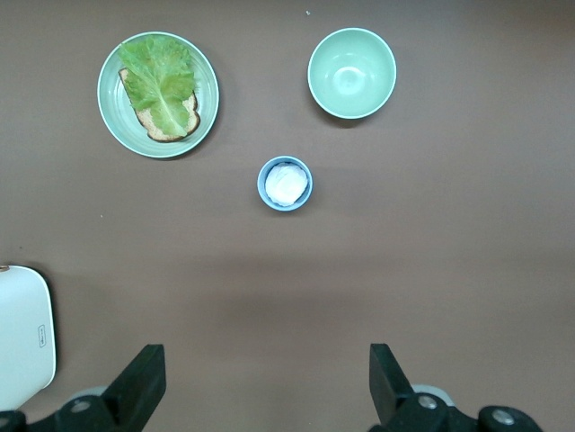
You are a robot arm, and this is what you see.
**Question:** Please tell me if, in the camera image, the end effector must shift up or down to be aimed at the light-blue cup at (282,159).
A. down B. up
**Answer:** B

**Question:** would 90 cm of forward travel leave the gripper short of the light-blue cup at (282,159)
A. No B. Yes
**Answer:** A

